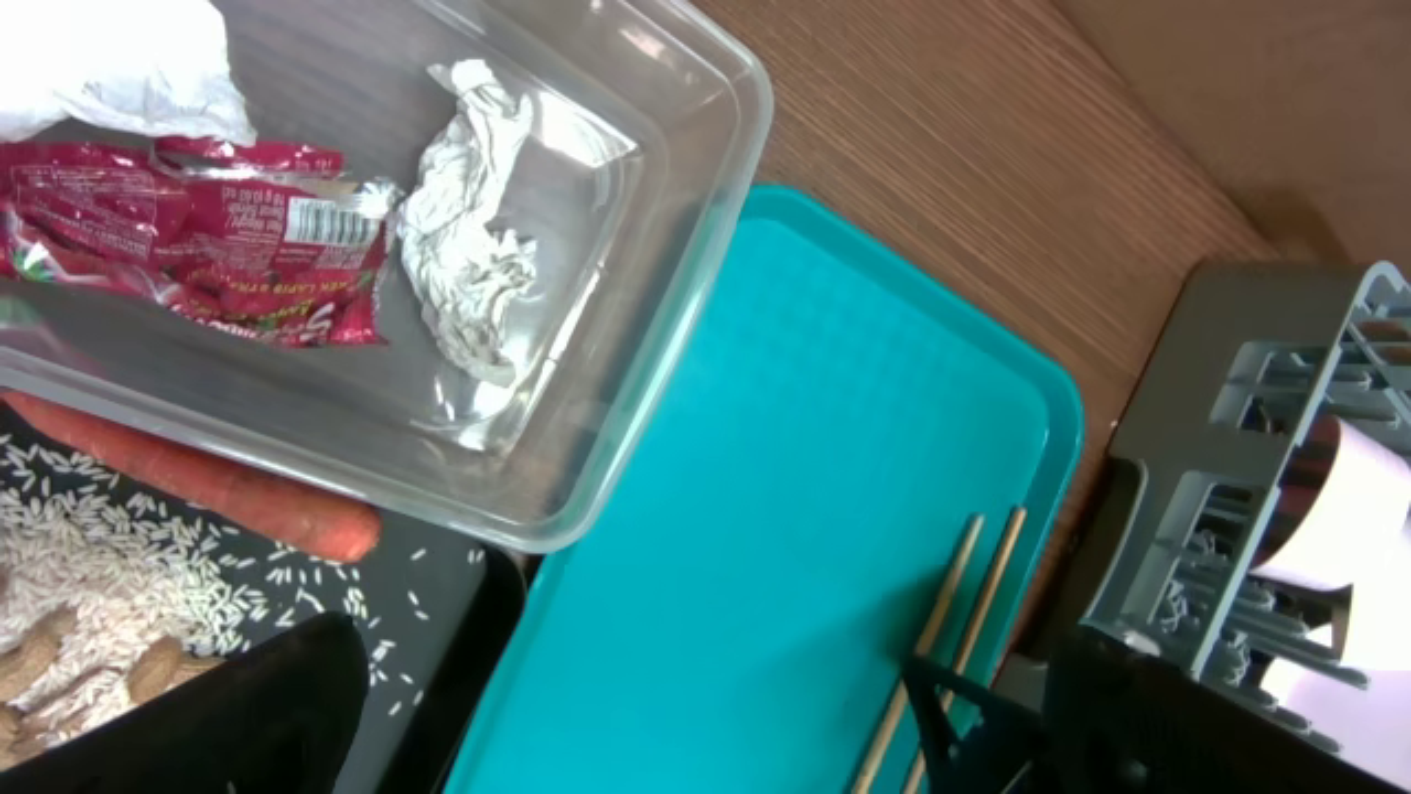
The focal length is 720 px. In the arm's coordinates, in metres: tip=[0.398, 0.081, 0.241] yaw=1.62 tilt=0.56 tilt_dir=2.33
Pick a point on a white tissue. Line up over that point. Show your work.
White tissue: pixel (115, 62)
Spot straight below the gripper: (466, 423)
Offset right in the image ≈ -0.111 m
Offset up in the image ≈ 0.130 m
Image right, in the arm's axes = (cos(yaw), sin(yaw)) = (cos(1.62), sin(1.62)) = (-0.049, 0.999)
Image up, in the arm's axes = (-sin(yaw), cos(yaw)) = (-0.999, -0.049)
Move = offset right × image right + offset up × image up = -0.111 × (-0.049, 0.999) + 0.130 × (-0.999, -0.049) = (-0.124, -0.117) m
Goal = tip + move = (0.398, 0.081) + (-0.124, -0.117) = (0.274, -0.036) m
Length of the move = √((-0.124)² + (-0.117)²) = 0.170 m
Lined up to begin with (within 0.02 m)? 0.170 ≥ 0.02, so no
